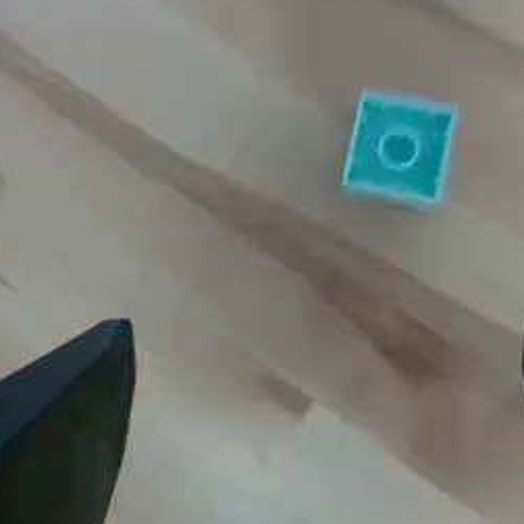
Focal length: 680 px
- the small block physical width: 1.3 in.
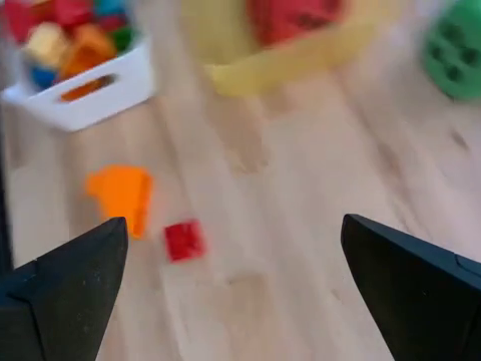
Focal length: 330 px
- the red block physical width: 1.3 in.
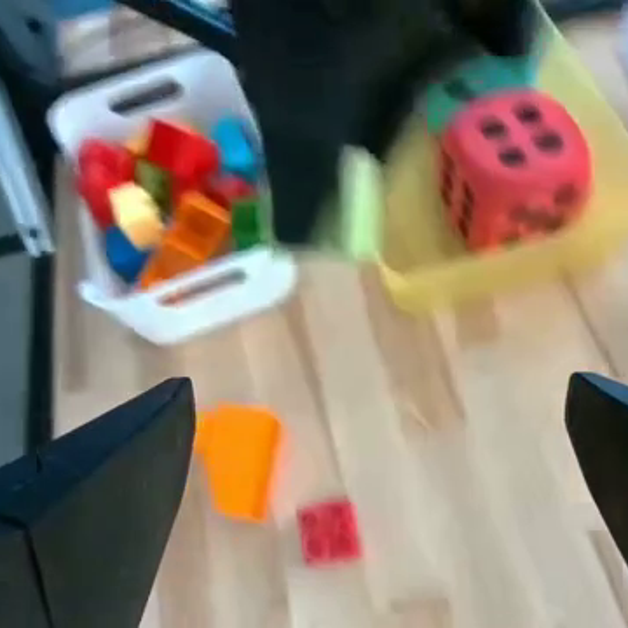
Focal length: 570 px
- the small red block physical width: 1.3 in.
